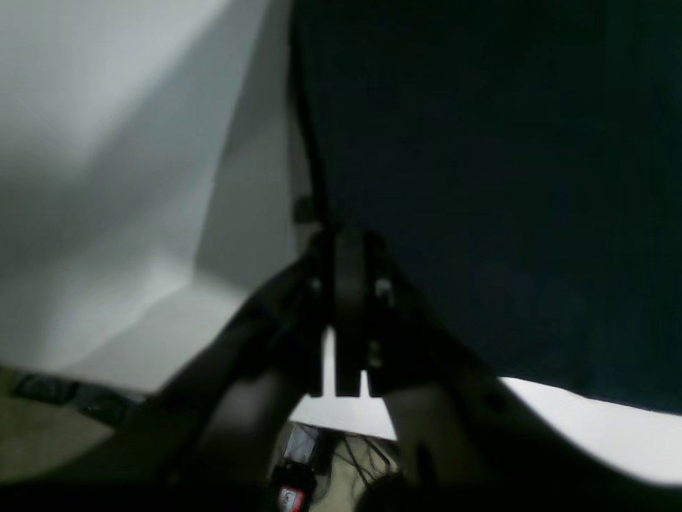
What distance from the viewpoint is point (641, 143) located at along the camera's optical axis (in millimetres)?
174

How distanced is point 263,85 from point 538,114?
0.12 meters

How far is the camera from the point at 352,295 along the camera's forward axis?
97mm

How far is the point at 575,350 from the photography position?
172 millimetres

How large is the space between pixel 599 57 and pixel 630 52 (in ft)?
0.07

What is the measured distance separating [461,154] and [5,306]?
18.6 cm

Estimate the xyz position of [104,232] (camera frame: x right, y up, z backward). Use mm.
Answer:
(-92, 9, -150)

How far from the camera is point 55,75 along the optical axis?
5.79 inches

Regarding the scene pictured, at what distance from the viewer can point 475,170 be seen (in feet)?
0.54

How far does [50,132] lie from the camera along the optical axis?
0.15 meters

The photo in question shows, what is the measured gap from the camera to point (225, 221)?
16.4 centimetres

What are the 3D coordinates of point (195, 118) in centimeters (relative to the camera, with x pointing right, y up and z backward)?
(-6.1, 5.8, -16.2)

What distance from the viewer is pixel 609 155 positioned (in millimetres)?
173

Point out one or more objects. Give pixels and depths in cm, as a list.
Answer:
- dark T-shirt (553, 200): 17.0 cm

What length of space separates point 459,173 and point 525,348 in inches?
3.20
